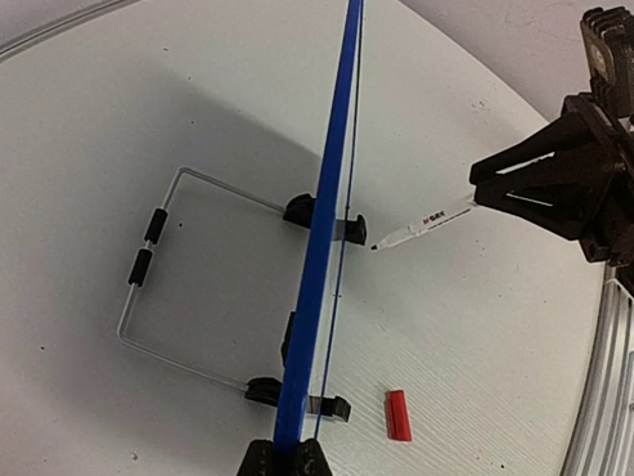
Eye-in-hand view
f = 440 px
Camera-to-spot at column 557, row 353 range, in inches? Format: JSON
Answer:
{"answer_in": 16.8}
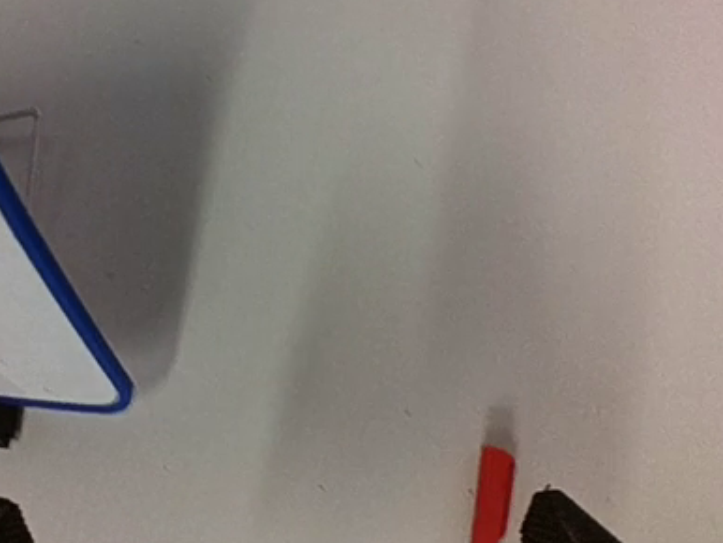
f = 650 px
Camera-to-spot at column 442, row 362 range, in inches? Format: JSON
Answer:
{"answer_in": 10.2}
